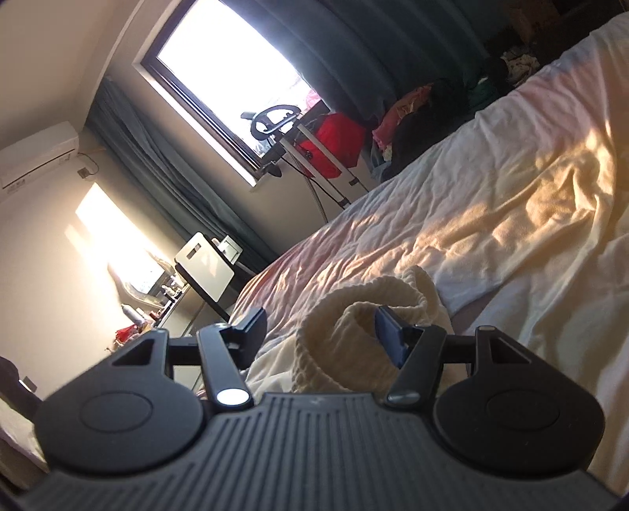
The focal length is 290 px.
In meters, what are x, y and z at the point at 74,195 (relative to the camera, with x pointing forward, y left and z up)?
(1.520, 1.755, 0.349)

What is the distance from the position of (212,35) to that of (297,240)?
1.600 m

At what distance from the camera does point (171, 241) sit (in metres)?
2.083

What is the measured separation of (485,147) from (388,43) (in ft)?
3.847

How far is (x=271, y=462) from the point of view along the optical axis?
0.037 meters

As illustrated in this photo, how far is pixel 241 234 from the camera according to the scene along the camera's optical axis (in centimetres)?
208.4

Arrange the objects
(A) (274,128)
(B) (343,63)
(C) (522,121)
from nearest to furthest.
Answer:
(C) (522,121), (A) (274,128), (B) (343,63)

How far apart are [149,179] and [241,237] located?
34.17 inches

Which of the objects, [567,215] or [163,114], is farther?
[163,114]

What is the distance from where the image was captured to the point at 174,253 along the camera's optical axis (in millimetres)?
2043

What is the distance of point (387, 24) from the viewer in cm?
117.8

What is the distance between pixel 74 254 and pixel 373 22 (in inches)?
87.67

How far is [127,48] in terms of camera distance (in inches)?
58.41

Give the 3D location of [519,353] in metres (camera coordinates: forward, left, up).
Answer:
(0.067, -0.058, -0.032)

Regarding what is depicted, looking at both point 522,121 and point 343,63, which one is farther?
point 343,63

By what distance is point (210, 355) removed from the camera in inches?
2.90

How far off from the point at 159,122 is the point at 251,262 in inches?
50.99

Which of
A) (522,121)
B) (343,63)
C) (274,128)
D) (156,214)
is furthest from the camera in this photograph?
(156,214)

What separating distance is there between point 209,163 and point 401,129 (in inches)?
55.81

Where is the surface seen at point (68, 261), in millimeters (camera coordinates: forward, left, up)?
(1329, 1575, -108)

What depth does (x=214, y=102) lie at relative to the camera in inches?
69.22

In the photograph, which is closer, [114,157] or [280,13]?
[280,13]

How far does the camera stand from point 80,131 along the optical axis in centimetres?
162.5
